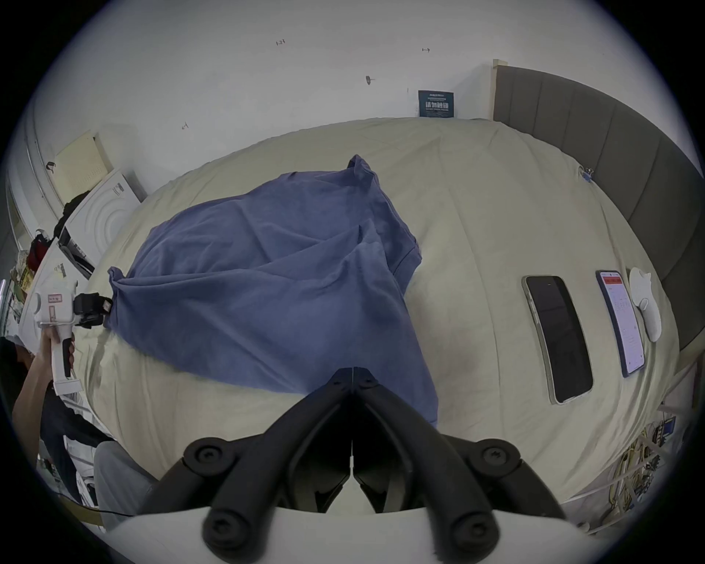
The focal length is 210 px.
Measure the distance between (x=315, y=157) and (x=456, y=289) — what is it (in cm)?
44.3

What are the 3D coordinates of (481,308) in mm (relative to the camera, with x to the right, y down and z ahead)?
(126, 26, 179)

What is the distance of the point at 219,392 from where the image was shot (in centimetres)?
16.5

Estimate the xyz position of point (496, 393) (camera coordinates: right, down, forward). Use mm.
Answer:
(122, 95, 134)

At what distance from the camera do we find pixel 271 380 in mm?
165

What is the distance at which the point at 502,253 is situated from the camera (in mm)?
210

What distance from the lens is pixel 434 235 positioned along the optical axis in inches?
9.41

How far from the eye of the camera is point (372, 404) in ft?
0.240

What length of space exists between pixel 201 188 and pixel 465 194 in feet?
2.380

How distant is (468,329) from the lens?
0.171 metres

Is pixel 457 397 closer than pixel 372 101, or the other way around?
pixel 457 397

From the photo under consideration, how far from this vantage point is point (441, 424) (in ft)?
0.427

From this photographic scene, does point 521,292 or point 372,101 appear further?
point 372,101

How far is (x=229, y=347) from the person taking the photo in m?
0.182

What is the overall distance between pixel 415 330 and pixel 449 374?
0.050 meters

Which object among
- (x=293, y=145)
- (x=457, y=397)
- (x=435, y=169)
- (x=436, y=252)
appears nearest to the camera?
(x=457, y=397)

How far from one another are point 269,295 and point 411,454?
18.9 centimetres

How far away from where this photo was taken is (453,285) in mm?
198

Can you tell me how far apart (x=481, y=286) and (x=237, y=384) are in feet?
0.870

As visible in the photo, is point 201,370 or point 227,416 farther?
point 201,370

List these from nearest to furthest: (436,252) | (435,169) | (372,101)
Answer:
(436,252) < (435,169) < (372,101)

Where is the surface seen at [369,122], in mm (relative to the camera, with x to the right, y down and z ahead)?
(63, -619, 651)

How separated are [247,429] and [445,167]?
1.581 ft
